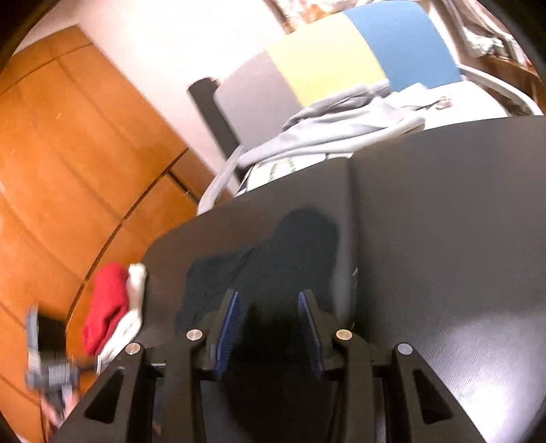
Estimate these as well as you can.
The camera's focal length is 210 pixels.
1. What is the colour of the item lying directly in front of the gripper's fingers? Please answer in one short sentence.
The item directly in front of the gripper's fingers is black.
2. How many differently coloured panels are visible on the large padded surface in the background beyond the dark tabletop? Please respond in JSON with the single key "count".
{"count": 3}
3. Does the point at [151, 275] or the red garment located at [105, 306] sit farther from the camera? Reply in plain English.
The farther one is the point at [151, 275].
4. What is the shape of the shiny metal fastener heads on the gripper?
Round
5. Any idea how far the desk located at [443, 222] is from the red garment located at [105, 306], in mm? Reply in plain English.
I'd say 638 millimeters.
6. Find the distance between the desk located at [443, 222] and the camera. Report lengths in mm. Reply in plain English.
169 millimeters.
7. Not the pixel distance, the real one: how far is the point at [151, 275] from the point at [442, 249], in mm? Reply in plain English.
That's roughly 683 millimeters.
